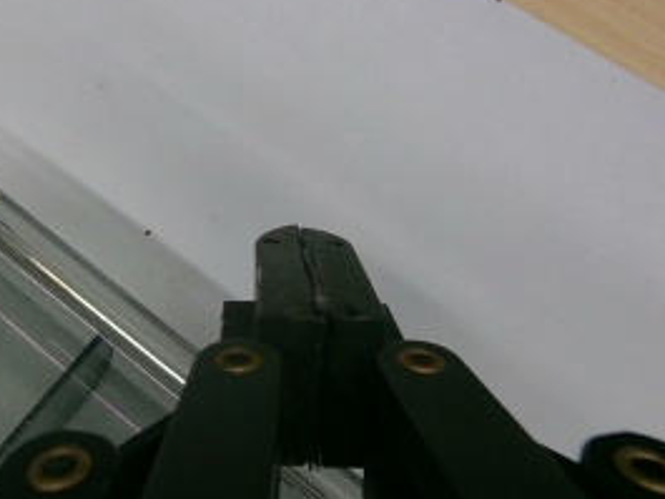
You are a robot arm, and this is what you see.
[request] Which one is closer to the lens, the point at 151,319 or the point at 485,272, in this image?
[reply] the point at 151,319
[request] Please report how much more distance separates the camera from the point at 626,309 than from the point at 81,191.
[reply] about 2.2 centimeters
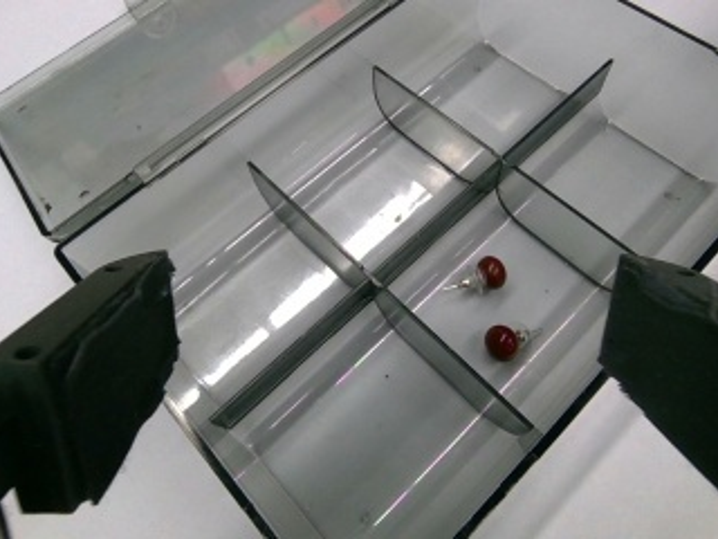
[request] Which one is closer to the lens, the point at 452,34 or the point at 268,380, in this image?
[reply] the point at 268,380
